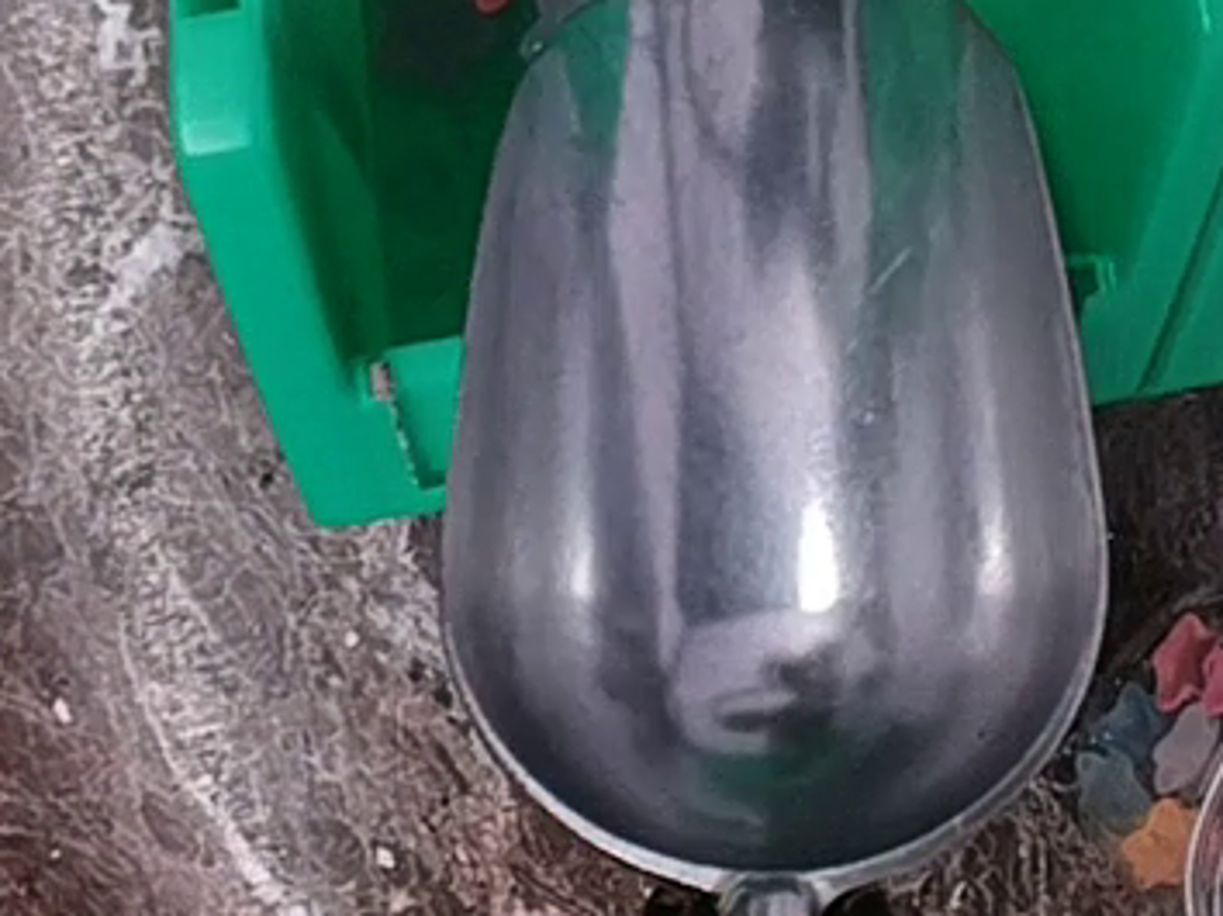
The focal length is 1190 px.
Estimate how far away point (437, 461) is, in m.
0.146
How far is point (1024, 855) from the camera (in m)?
0.248
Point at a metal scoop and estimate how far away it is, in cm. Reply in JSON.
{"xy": [779, 523], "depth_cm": 9.0}
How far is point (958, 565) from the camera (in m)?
0.091
